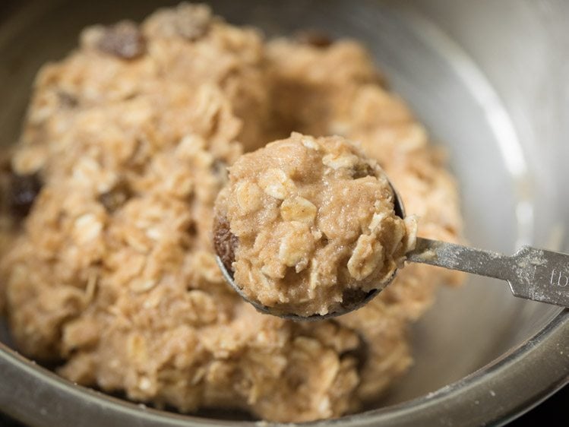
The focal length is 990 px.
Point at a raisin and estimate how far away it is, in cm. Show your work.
Position in the image: (225, 242)
Edges: (218, 215), (232, 274)
Span in the image = sqrt((232 - 218)**2 + (274 - 215)**2) = 61 px
True span ~ 1.4 cm
Distance = focal length * true span / span in the image = 990 * 1.4 / 61 = 22.7 cm
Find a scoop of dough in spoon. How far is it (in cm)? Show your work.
Position in the image: (309, 227)
Edges: (215, 218), (414, 238)
Span in the image = sqrt((414 - 215)**2 + (238 - 218)**2) = 200 px
True span ~ 4.4 cm
Distance = focal length * true span / span in the image = 990 * 4.4 / 200 = 21.8 cm
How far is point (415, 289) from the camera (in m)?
0.270
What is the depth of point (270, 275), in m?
0.213
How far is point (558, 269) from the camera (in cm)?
21.9
